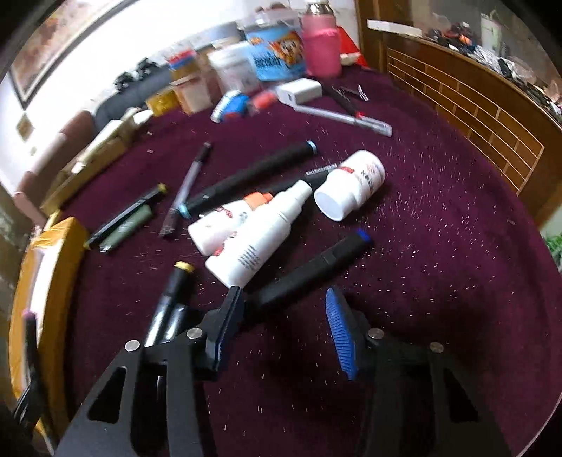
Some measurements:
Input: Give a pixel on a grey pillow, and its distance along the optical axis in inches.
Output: not in frame
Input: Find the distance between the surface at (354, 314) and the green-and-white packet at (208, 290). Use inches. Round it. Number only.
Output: no green-and-white packet in view
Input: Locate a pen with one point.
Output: (185, 186)
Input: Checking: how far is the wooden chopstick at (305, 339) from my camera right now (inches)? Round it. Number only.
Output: not in the image
